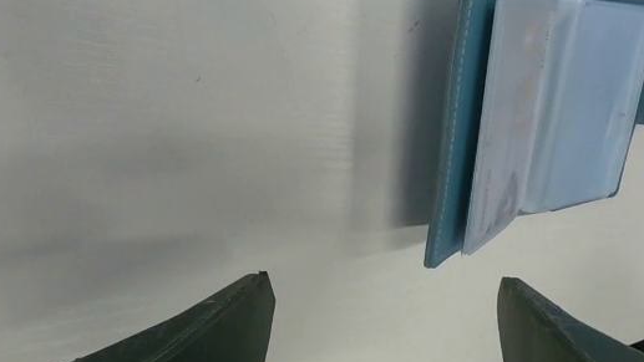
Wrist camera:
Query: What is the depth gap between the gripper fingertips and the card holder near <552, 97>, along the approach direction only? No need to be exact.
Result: 0.11 m
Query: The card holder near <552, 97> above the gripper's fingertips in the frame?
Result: yes
